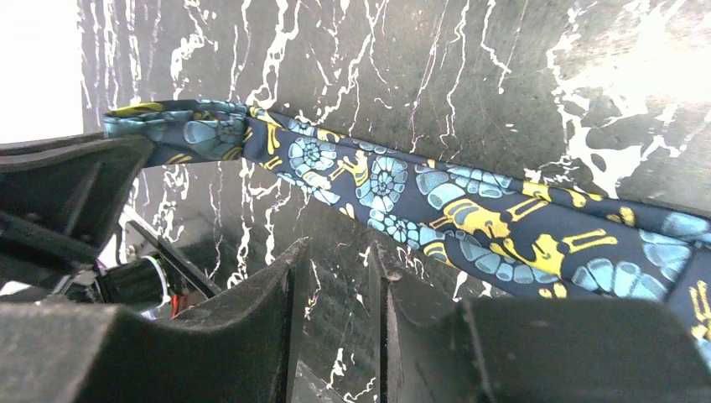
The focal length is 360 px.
Side of the fabric at (554,243) with respect to the end effector: left or right?
[1] left
[2] right
2

distance from camera to the fabric at (554,243)?
[1] 6.6 in
[2] 3.9 in
[3] 11.0 in
1

